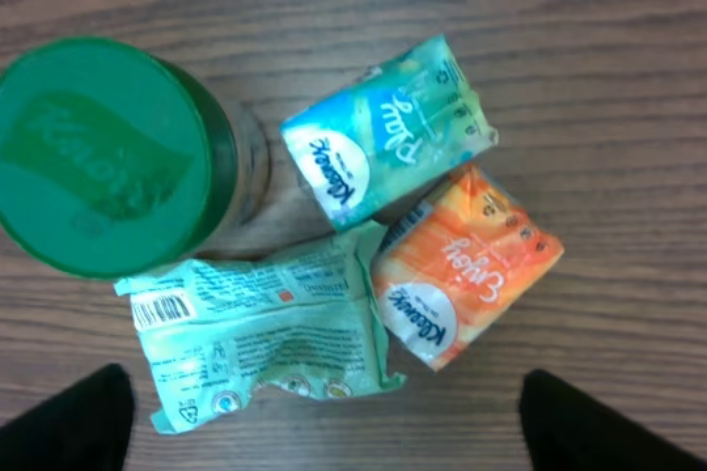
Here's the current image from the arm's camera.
Would the tool's pointing direction hit within 0.035 metres of the jar? Answer yes or no.
Answer:
no
For the next grasp on the orange packet, shift left or shift right?
Answer:
right
what's the forward distance to the jar from the fingertips along the tool axis
Use m.
Answer:
0.037 metres
